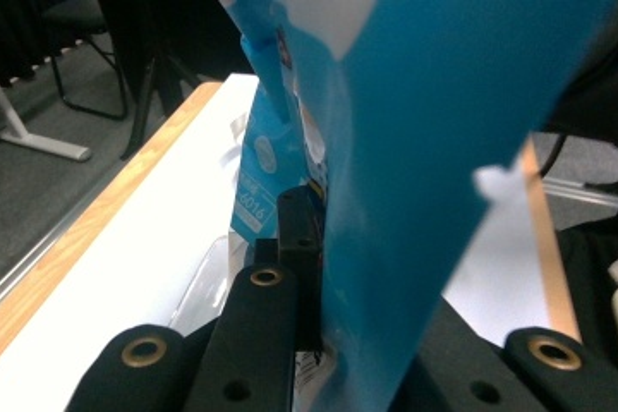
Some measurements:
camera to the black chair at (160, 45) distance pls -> 59.7 inches.
